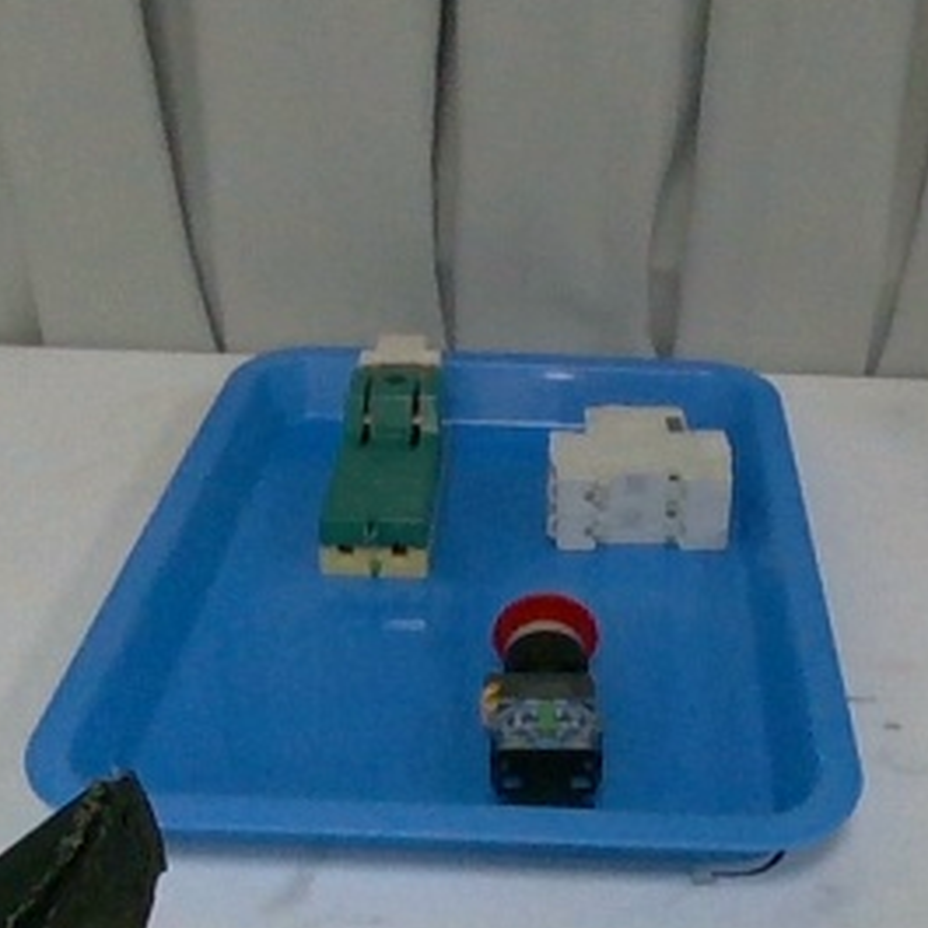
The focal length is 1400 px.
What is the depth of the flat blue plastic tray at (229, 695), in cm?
51.1
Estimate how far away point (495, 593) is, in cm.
56.4
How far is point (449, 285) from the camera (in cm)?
71.2
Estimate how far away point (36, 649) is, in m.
0.530
